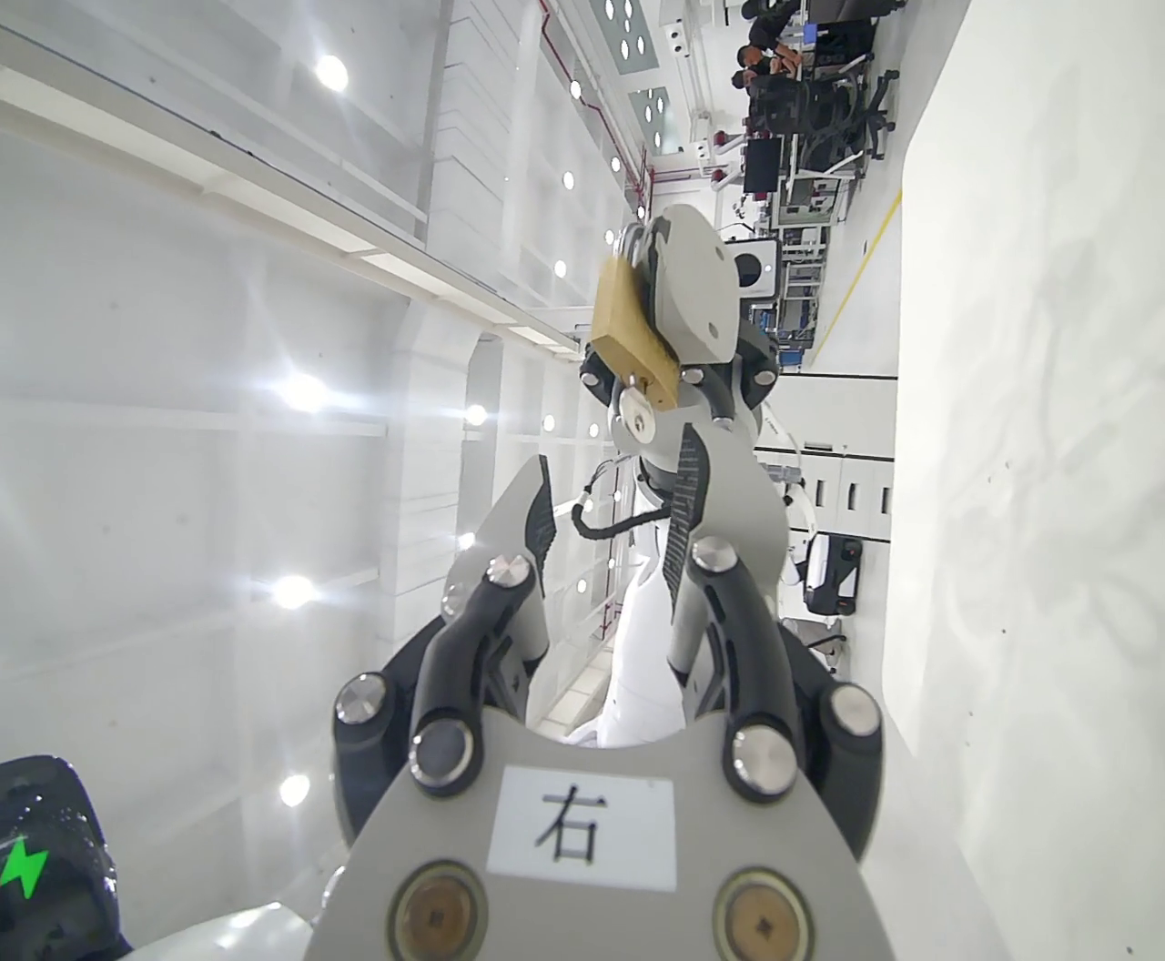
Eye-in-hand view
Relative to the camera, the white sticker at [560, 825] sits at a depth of 52 mm.
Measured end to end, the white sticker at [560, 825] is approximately 23 mm.
